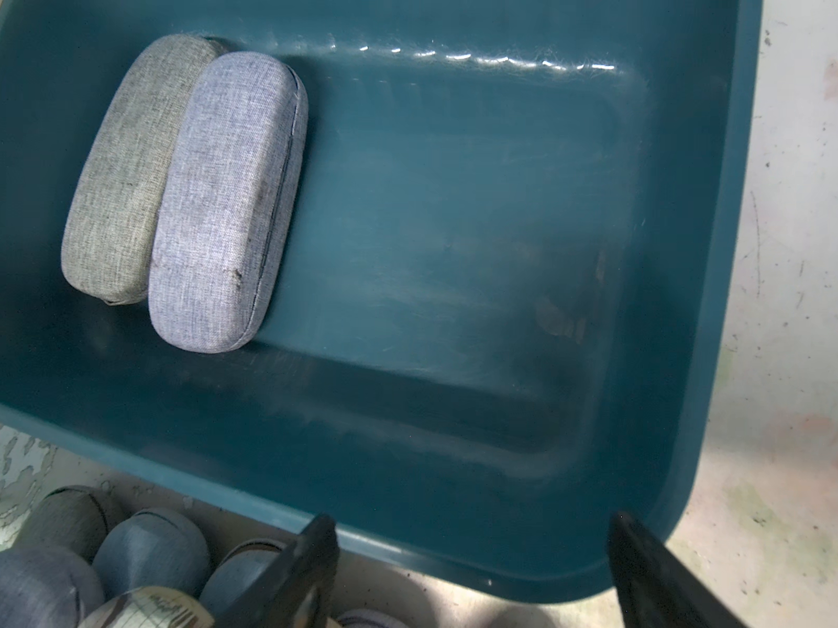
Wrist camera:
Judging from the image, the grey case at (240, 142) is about 15.6 centimetres long.
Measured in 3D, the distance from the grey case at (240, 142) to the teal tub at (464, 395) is 17.2 centimetres.
